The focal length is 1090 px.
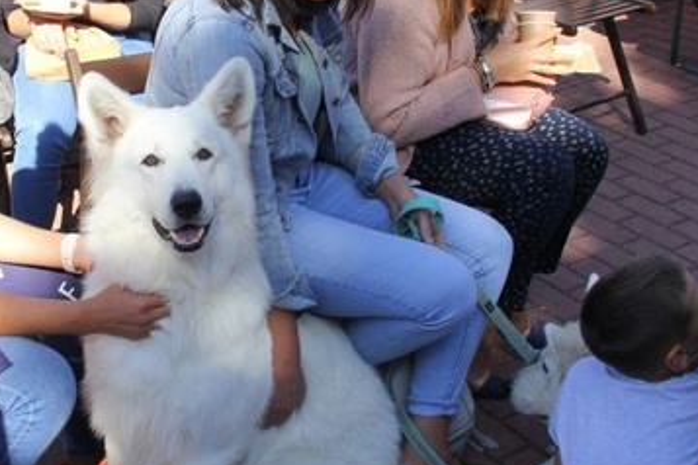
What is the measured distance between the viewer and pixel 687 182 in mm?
5110

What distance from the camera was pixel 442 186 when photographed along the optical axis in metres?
3.64

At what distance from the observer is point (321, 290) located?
3.00 m

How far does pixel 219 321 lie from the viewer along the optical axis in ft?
8.72

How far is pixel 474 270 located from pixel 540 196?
0.44m

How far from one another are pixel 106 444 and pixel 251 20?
1.16m

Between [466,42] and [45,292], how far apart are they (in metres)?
1.58

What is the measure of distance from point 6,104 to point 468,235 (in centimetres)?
178

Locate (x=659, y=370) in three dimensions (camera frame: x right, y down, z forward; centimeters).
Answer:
(68, 30, 255)

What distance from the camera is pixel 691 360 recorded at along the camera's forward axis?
2.58 metres

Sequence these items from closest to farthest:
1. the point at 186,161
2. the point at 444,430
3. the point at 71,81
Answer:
the point at 186,161, the point at 444,430, the point at 71,81

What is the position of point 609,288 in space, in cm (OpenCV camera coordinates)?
(58, 12, 255)

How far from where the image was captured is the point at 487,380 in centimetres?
368

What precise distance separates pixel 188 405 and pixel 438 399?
0.84 metres

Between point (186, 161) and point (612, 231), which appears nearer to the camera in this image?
point (186, 161)

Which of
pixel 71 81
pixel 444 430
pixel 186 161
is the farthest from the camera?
pixel 71 81

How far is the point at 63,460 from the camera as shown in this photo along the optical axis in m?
3.15

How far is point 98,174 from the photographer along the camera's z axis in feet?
8.74

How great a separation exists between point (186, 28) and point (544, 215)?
1.44 metres

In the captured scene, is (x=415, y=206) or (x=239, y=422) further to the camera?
(x=415, y=206)

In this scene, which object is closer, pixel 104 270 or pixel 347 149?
pixel 104 270

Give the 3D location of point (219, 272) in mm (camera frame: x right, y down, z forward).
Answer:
(-317, 98, 2665)

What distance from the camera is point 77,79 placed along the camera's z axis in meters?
3.70
